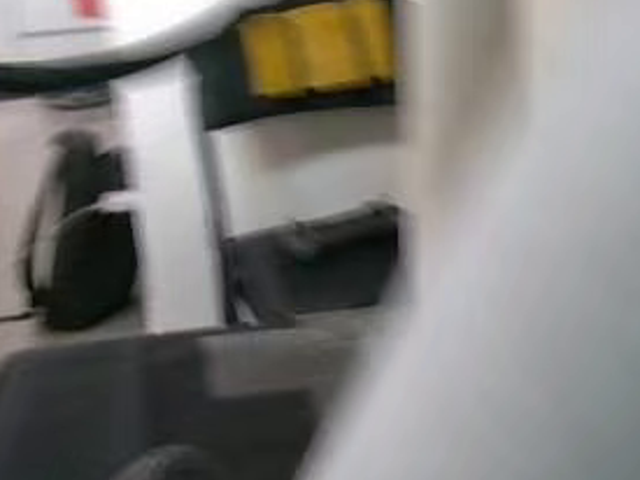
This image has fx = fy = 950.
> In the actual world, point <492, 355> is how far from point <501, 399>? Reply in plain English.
I'd say 0.003m.
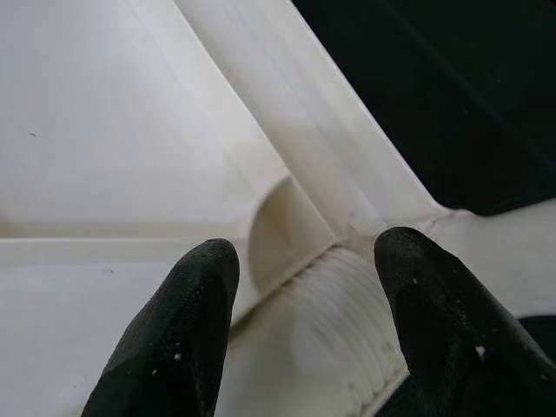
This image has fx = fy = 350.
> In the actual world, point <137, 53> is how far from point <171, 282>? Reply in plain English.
I'd say 0.118m.
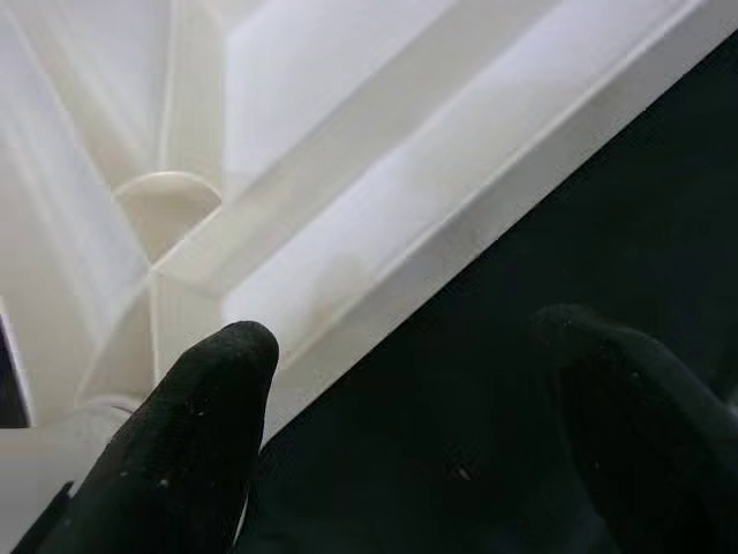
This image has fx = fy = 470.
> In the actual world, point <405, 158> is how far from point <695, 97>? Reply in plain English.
I'd say 0.110m.
